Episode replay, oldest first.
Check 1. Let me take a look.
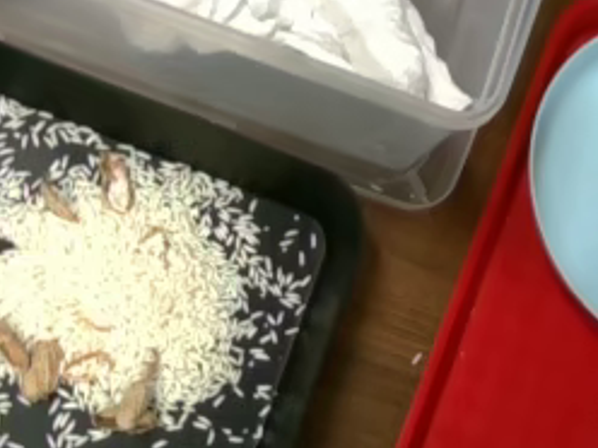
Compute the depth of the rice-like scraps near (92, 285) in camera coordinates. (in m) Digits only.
0.350
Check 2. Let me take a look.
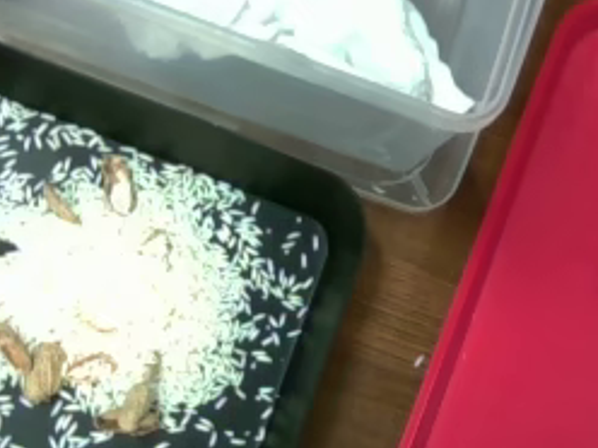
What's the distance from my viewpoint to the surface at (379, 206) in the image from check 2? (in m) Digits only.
0.381
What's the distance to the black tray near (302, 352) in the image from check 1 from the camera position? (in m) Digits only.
0.351
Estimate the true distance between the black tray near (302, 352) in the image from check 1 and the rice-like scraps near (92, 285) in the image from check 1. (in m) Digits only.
0.093
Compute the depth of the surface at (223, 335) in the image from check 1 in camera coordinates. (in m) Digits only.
0.354
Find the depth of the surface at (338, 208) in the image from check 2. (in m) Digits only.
0.351
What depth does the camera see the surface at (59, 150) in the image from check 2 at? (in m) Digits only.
0.367
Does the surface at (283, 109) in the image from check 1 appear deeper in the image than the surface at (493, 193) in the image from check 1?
Nope
